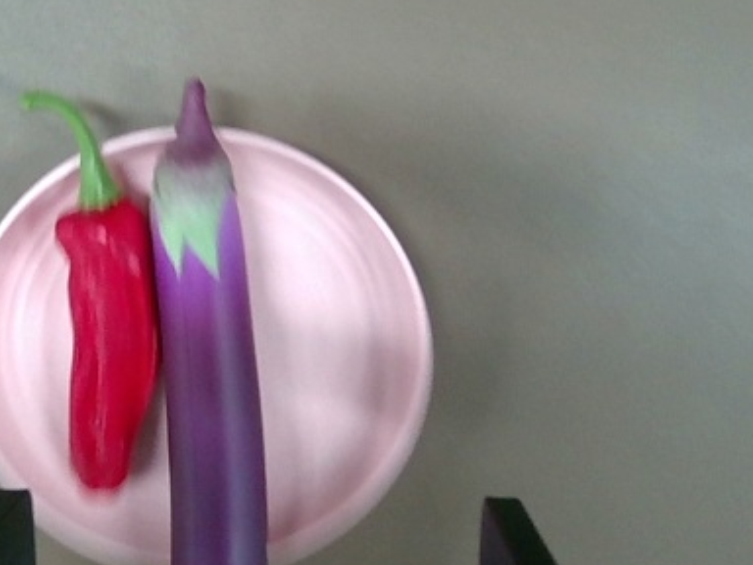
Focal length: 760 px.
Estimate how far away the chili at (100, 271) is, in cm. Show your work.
True size ≈ 15.8 cm
Edges: (79, 110), (127, 474)
Apparent size = √((127 − 79)² + (474 − 110)²) = 367 px
Depth = focal length × true size / apparent size = 760 × 15.8 / 367 = 32.7 cm
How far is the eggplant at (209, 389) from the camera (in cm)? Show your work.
True size ≈ 3.7 cm
Edges: (165, 392), (257, 387)
Apparent size = √((257 − 165)² + (392 − 387)²) = 92 px
Depth = focal length × true size / apparent size = 760 × 3.7 / 92 = 30.6 cm
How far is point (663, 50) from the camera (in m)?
0.341
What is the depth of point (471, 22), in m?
0.333
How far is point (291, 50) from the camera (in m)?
0.329
